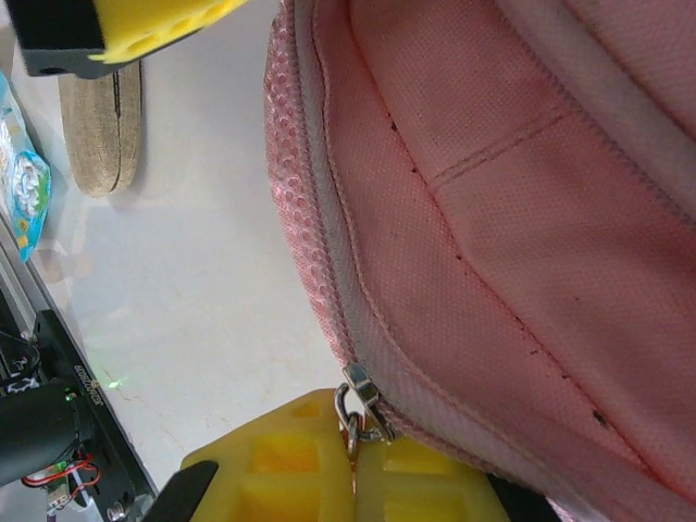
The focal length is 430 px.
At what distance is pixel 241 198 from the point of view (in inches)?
8.39

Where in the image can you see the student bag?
(523,218)

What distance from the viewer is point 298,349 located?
0.198 m

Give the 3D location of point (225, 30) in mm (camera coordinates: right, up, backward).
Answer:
(-60, 114, -211)

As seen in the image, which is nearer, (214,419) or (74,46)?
(74,46)

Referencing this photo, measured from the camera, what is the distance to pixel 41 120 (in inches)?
14.25

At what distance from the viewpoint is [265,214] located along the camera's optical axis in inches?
8.01

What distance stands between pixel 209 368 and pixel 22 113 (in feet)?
1.068

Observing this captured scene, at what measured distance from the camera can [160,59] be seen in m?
0.247

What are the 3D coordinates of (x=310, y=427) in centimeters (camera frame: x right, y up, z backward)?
(-0.6, -2.9, -7.4)

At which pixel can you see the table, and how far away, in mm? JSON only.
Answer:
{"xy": [196, 305], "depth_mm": 245}

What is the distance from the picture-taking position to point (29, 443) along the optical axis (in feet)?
1.001

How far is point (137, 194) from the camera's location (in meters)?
0.276

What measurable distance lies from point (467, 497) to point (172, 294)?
234mm

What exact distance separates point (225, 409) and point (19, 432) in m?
0.183

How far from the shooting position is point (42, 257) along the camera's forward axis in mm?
390

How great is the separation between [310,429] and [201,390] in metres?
0.198

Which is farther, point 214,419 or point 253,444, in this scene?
point 214,419
